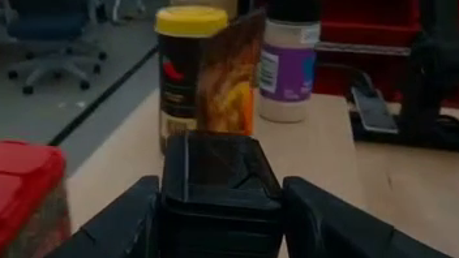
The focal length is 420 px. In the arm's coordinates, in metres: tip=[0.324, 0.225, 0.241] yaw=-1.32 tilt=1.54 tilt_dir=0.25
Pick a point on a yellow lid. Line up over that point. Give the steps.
Yellow lid: at (184, 21)
Spot straight below the gripper: (228, 197)
Gap right in the picture ≈ -0.014 m
Gap up in the picture ≈ 0.176 m
Picture right, in the arm's axes = (cos(yaw), sin(yaw)) = (cos(-1.32), sin(-1.32)) = (0.248, -0.969)
Picture up, in the arm's axes = (-sin(yaw), cos(yaw)) = (0.969, 0.248)
Move = gap right · picture right + gap up · picture up = -0.014 · (0.248, -0.969) + 0.176 · (0.969, 0.248) = (0.167, 0.057) m
New position = tip + move = (0.324, 0.225) + (0.167, 0.057) = (0.491, 0.282) m
Length of the move = √(0.167² + 0.057²) = 0.176 m
Lined up before moving (within 0.02 m)? 0.176 ≥ 0.02, so no
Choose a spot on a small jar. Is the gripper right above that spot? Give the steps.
Small jar: at (295, 9)
Spot straight below the gripper: (228, 197)
Gap right in the picture ≈ 0.073 m
Gap up in the picture ≈ 0.248 m
Picture right, in the arm's axes = (cos(yaw), sin(yaw)) = (cos(-1.32), sin(-1.32)) = (0.248, -0.969)
Picture up, in the arm's axes = (-sin(yaw), cos(yaw)) = (0.969, 0.248)
Move = gap right · picture right + gap up · picture up = 0.073 · (0.248, -0.969) + 0.248 · (0.969, 0.248) = (0.258, -0.009) m
New position = tip + move = (0.324, 0.225) + (0.258, -0.009) = (0.582, 0.216) m
Length of the move = √(0.258² + (-0.009)²) = 0.258 m
Lined up (within 0.02 m)? 0.258 ≥ 0.02, so no
